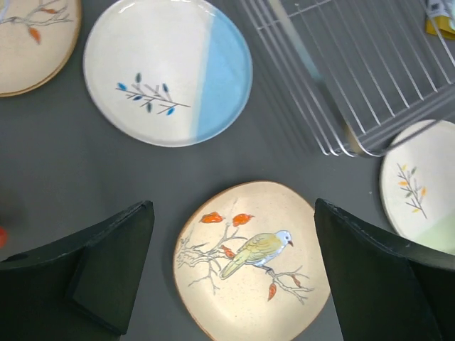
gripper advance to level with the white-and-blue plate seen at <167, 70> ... 9.7 inches
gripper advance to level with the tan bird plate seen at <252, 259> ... 2.3 inches
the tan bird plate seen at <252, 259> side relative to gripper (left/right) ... right
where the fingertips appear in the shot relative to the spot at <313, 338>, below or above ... above
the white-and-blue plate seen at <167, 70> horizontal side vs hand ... left
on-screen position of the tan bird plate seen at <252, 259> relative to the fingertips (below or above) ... below
